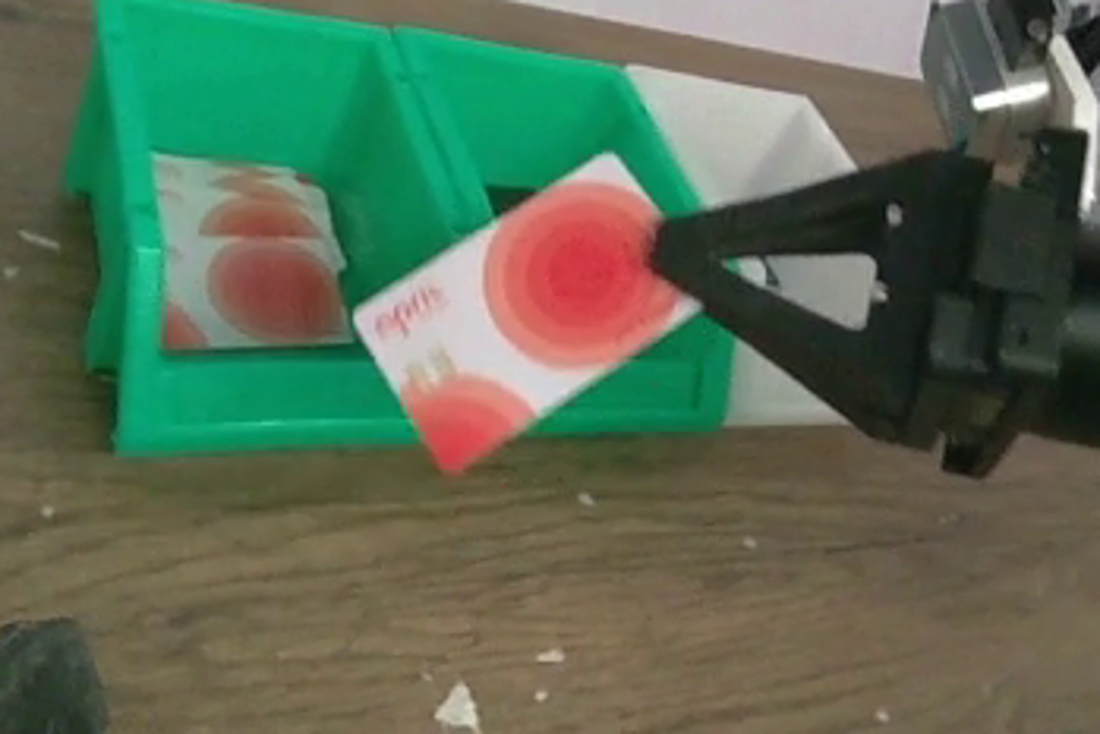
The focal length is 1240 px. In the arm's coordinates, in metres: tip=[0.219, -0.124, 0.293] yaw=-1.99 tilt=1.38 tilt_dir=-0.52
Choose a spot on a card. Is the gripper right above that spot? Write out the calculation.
Card: pixel (537, 307)
Going straight down, the gripper lands: below the picture
Offset right in the picture ≈ 0.026 m
Offset up in the picture ≈ 0.198 m
Picture right, in the arm's axes = (cos(yaw), sin(yaw)) = (cos(-1.99), sin(-1.99)) = (-0.407, -0.913)
Picture up, in the arm's axes = (-sin(yaw), cos(yaw)) = (0.913, -0.407)
Move = offset right * picture right + offset up * picture up = 0.026 * (-0.407, -0.913) + 0.198 * (0.913, -0.407) = (0.170, -0.104) m
Goal = tip + move = (0.219, -0.124) + (0.170, -0.104) = (0.389, -0.228) m
Length of the move = sqrt(0.170^2 + (-0.104)^2) = 0.199 m
Lined up (within 0.02 m)? 0.199 >= 0.02, so no
